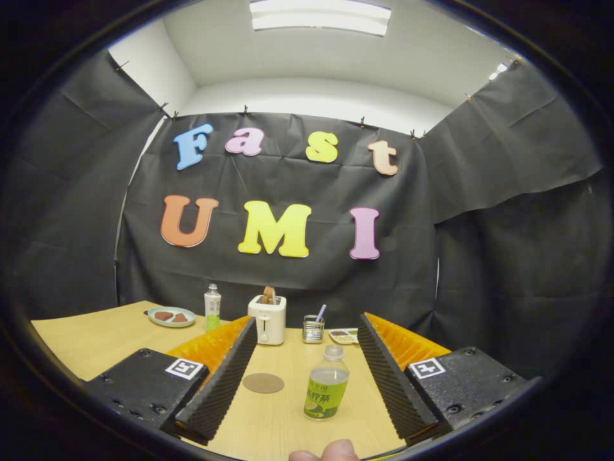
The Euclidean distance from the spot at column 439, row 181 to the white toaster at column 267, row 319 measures 113.3 cm.
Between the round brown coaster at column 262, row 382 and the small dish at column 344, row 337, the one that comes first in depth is the round brown coaster.
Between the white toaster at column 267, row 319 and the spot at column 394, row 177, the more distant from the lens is the spot at column 394, row 177.
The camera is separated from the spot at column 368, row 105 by 121.8 cm.
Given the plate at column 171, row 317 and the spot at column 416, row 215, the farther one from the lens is the spot at column 416, row 215.
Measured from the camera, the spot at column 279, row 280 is 91.0 cm away.
